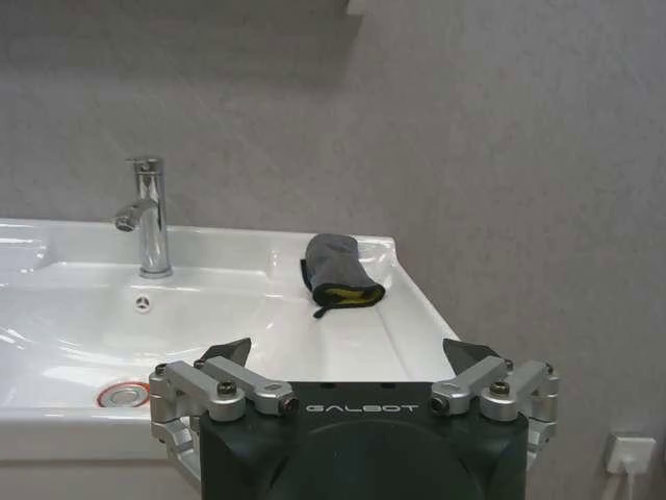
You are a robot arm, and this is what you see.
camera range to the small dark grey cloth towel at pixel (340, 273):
59.2 centimeters.
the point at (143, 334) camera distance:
59.9 centimeters.
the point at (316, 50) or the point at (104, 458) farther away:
The point at (316, 50).
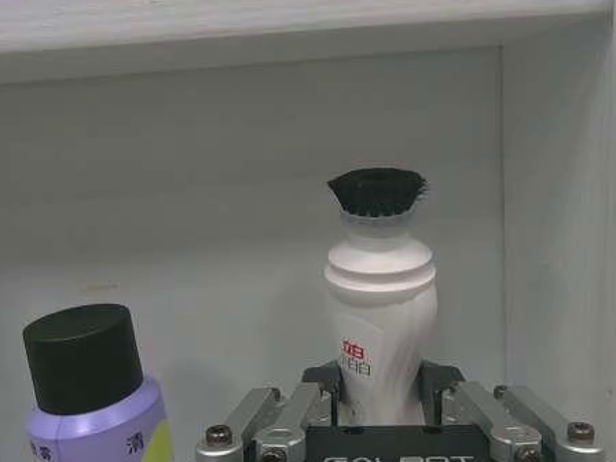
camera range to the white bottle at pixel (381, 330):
19.4 centimeters.
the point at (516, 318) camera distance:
24.9 centimeters.
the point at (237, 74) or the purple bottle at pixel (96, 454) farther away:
The point at (237, 74).
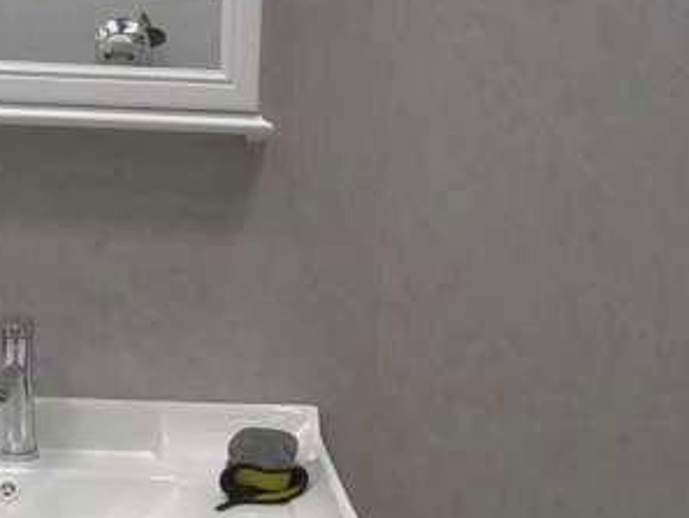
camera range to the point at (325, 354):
124.9 centimeters.
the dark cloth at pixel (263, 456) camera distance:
108.0 centimeters.
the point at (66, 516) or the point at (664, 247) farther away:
The point at (664, 247).
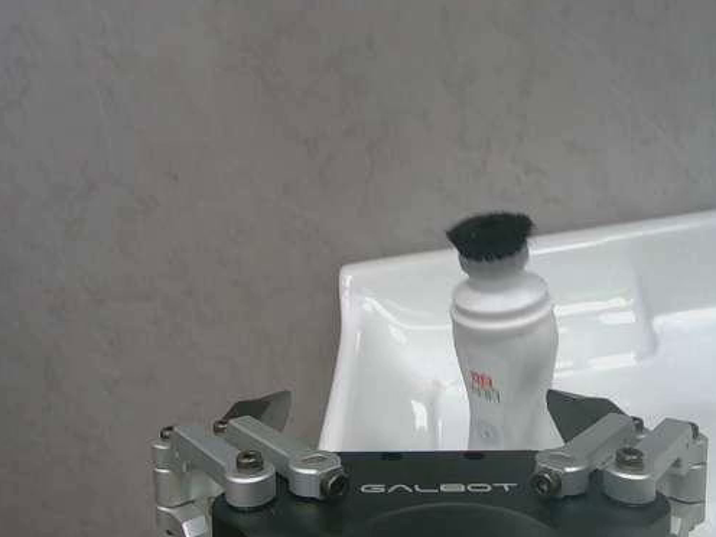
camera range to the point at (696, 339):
36.3 centimeters.
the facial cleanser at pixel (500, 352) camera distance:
20.0 centimeters.
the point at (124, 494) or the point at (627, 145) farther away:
The point at (124, 494).
